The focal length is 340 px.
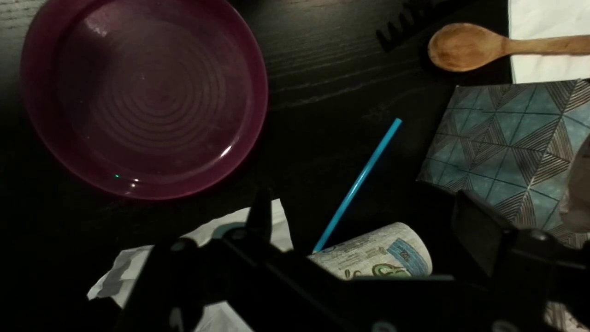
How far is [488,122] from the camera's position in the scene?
29.1 centimetres

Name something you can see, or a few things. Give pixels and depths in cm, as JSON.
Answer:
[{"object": "purple plate", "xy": [151, 92], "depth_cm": 29.0}, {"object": "paper cup", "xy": [374, 251], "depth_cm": 30.8}, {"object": "blue straw", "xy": [356, 186], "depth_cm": 34.7}]

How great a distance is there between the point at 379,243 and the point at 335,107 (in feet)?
0.448

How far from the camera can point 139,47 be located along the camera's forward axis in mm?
283

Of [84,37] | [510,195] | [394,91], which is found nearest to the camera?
[510,195]

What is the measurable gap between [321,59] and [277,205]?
0.143 meters

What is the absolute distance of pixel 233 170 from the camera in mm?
321

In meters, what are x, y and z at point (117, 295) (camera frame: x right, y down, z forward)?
(-0.167, 0.120, 0.314)

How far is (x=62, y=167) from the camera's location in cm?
28.9

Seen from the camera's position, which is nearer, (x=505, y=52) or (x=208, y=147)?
(x=208, y=147)

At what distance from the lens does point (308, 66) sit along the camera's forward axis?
12.55 inches

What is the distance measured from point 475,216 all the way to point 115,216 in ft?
0.955

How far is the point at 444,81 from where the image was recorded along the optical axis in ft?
1.154

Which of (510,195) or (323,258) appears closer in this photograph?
(510,195)

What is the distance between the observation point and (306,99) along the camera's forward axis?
1.063 ft

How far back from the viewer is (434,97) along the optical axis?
35.3 centimetres

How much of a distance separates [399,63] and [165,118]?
0.229 m

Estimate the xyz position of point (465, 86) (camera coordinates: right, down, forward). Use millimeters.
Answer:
(168, -80, 339)
